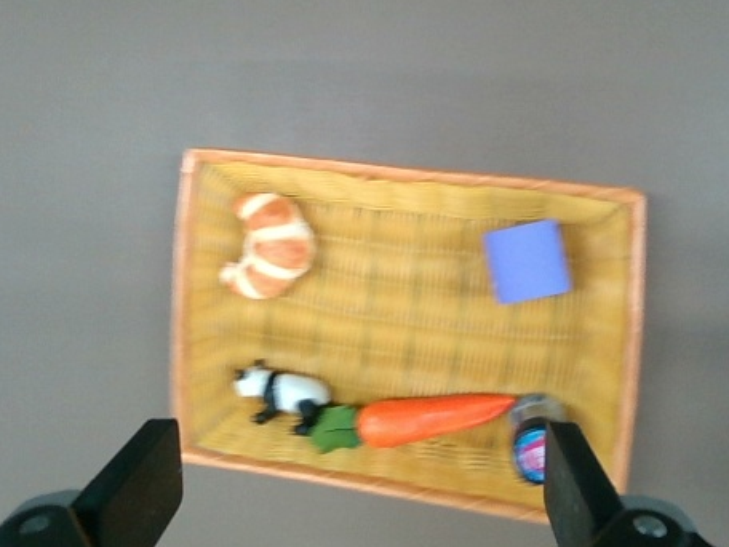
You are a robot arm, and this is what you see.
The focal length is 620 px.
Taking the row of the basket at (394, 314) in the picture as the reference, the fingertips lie below it.
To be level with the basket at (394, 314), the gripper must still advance 42.0 centimeters.
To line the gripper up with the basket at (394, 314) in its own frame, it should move 0.2 centimeters to the right and 6.0 centimeters down.
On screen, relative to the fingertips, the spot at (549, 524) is lower.
